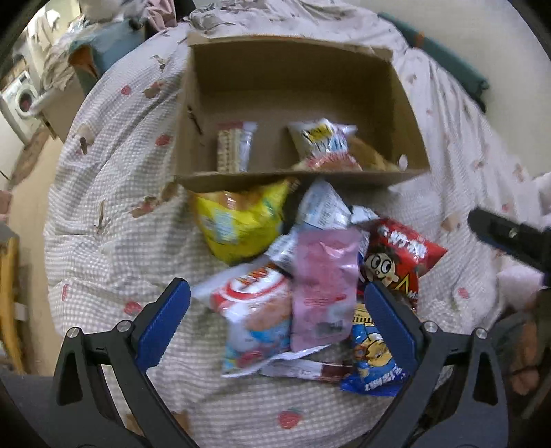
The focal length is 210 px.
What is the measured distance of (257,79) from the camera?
10.39 inches

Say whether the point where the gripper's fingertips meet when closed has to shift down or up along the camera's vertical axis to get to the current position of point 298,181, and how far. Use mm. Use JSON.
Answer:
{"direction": "up", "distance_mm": 70}

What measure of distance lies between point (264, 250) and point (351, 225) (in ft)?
0.272

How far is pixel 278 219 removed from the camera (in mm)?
186

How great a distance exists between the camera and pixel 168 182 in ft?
0.810

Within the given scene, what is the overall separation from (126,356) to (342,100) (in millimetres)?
391

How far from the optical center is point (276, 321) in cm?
15.2

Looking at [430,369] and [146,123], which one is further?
[146,123]

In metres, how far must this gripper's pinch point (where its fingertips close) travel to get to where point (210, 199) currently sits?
0.078

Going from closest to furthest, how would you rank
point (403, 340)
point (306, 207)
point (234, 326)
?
point (403, 340) → point (234, 326) → point (306, 207)

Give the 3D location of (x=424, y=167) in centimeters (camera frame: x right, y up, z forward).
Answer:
(18.3, 6.7, 21.1)

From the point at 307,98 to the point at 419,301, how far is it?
33.8 centimetres

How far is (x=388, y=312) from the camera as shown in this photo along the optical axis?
0.077 m

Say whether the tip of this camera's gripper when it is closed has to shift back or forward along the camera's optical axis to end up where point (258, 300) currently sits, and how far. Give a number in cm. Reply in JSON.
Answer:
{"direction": "forward", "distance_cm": 2.1}

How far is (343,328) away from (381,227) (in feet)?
0.381

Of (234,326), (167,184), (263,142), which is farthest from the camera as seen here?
(263,142)

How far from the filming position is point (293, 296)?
0.162 m

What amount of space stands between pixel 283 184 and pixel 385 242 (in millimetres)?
124

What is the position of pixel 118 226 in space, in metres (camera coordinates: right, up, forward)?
(-0.199, -0.007, 0.213)

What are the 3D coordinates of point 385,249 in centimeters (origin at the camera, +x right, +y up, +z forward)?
(11.4, -2.9, 20.1)

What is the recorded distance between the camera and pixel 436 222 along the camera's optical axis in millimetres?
260

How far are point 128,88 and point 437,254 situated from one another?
572 mm

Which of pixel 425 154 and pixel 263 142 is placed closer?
pixel 425 154

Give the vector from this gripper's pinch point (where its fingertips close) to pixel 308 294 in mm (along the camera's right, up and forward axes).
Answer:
(26, -24, 31)

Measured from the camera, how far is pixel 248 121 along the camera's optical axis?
27.9cm

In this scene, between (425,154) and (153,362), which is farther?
(425,154)

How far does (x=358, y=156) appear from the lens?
271mm
